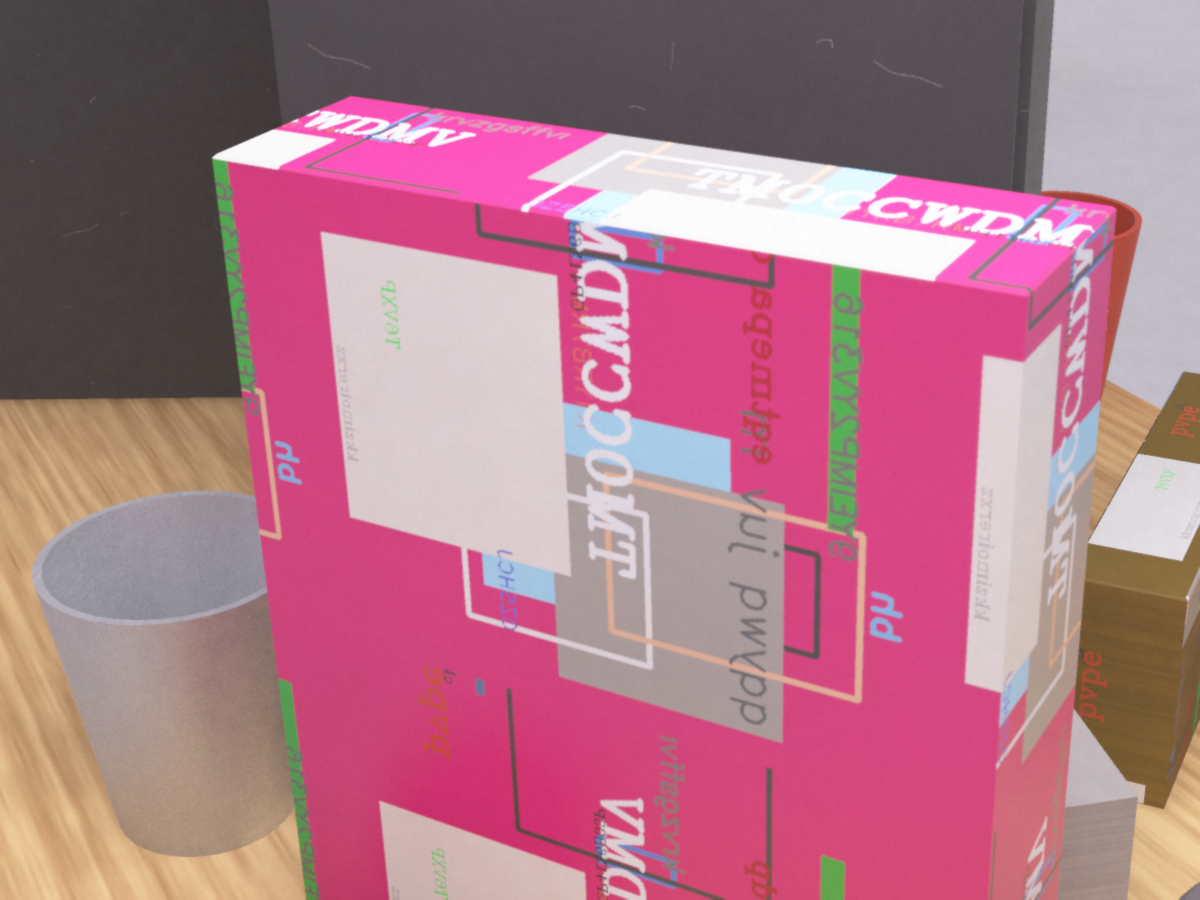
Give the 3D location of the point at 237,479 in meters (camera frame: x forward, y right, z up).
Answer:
(0.918, -0.169, -0.014)

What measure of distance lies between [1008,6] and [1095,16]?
3.792 m

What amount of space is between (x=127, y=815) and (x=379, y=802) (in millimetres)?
154

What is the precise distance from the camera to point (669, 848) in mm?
498

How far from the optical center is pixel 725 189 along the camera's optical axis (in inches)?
17.60

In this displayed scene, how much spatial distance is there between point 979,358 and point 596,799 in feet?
0.561

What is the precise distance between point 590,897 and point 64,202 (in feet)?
1.822

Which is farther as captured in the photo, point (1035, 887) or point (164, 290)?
point (164, 290)

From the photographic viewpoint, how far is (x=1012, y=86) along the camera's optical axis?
544 millimetres

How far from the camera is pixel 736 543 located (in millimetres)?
448

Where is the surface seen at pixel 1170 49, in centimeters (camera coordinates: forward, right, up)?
(388.1, 112.2, 78.8)

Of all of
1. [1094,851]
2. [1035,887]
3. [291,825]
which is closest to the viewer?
[1035,887]

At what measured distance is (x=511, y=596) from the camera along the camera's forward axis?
49.1cm

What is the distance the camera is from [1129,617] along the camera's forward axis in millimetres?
645

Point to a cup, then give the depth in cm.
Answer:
(174, 678), 62.2 cm

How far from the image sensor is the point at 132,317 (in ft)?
3.208

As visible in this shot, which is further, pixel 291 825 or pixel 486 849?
pixel 291 825

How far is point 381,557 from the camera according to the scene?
510 millimetres
